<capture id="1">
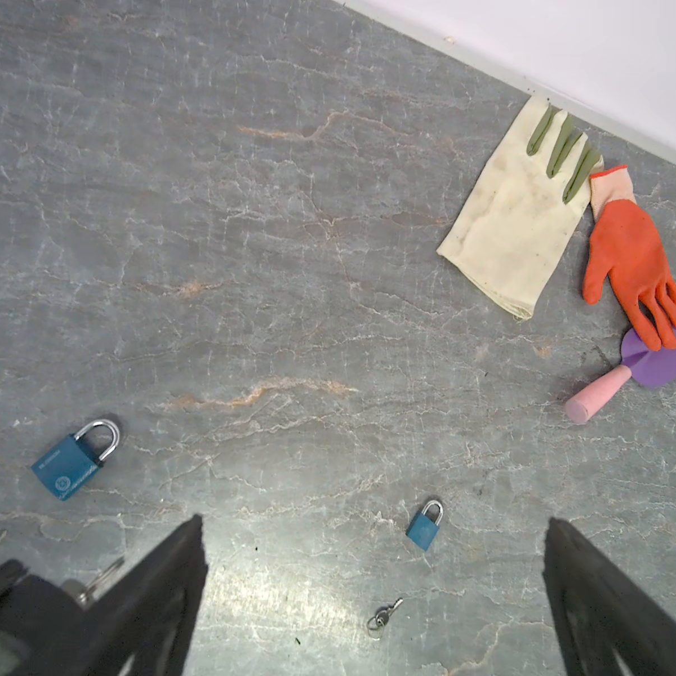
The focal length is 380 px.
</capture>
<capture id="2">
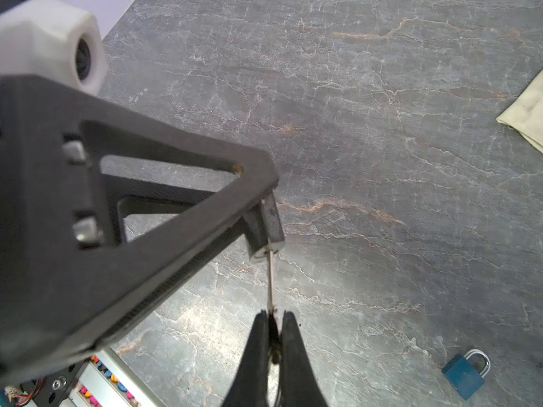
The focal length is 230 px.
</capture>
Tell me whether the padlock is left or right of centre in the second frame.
Right.

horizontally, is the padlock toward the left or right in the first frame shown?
Left.

